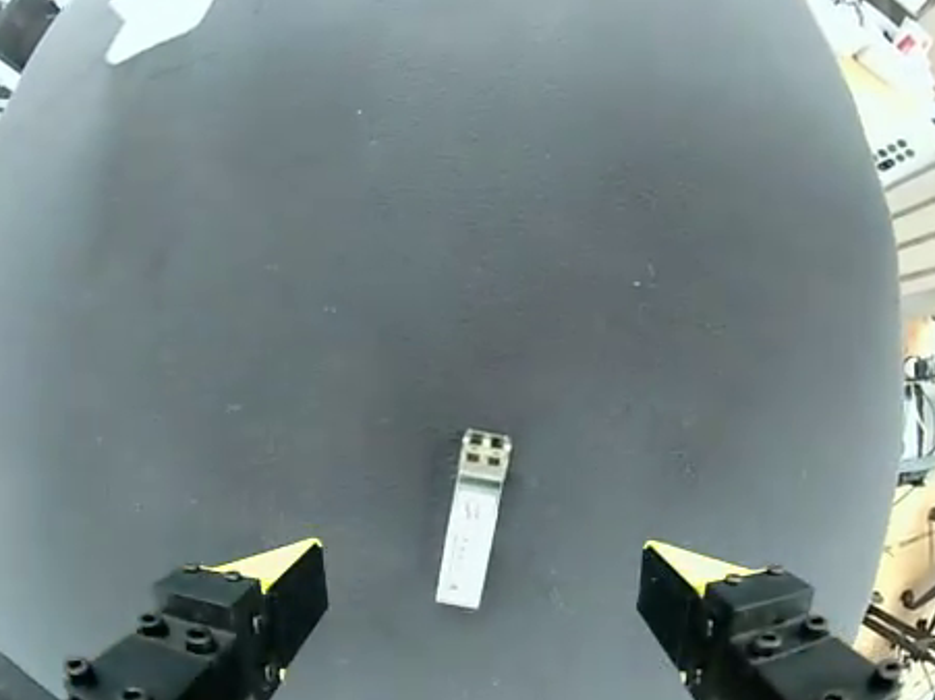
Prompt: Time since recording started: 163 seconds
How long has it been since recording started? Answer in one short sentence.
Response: It has been 163 seconds since recording started.

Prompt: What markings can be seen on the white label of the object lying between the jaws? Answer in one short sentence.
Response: The label has small, faint printed marks that are too blurry to read.

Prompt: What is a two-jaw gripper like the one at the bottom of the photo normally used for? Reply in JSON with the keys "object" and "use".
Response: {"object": "gripper", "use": "grasping and holding objects"}

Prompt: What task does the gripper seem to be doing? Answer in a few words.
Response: Picking up a small module

